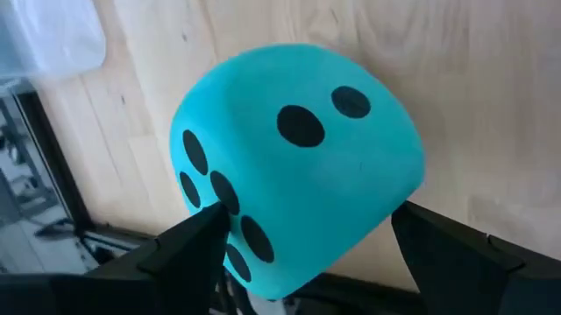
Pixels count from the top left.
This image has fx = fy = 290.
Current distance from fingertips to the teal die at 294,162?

about 1.4 inches

